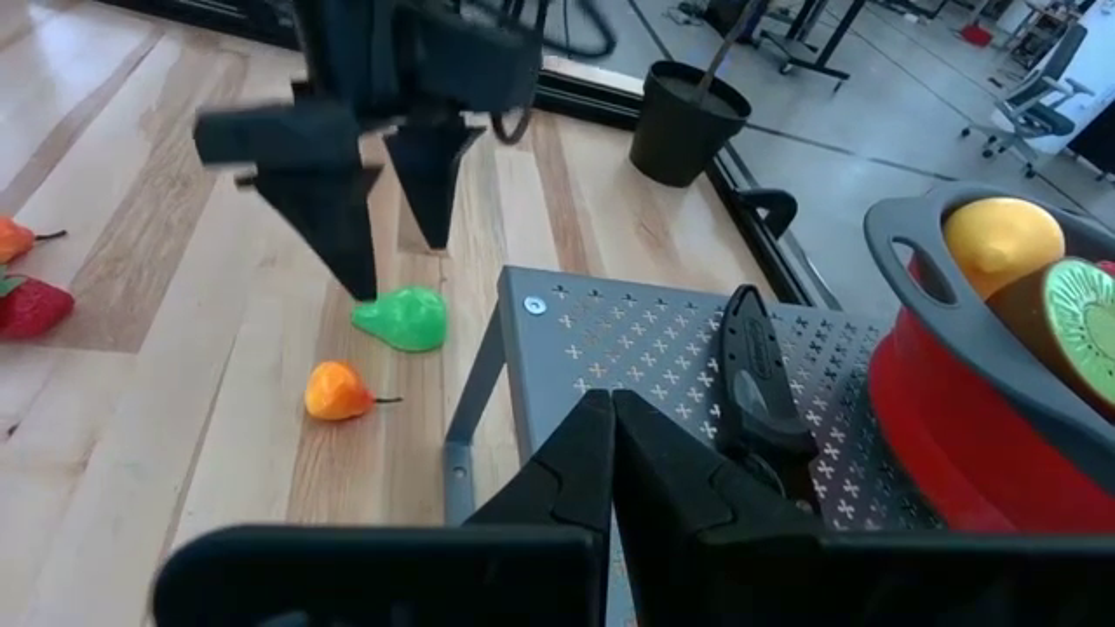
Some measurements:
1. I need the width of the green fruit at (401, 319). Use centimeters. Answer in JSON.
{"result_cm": 3.9}
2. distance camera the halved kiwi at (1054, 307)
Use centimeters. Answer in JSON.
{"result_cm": 16.1}
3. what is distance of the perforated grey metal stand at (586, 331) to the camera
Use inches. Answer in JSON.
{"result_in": 8.9}
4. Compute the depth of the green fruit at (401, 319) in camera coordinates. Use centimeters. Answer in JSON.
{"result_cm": 35.9}
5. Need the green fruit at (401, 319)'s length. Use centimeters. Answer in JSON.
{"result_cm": 5.9}
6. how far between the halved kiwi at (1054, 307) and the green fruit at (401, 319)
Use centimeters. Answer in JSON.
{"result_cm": 31.3}
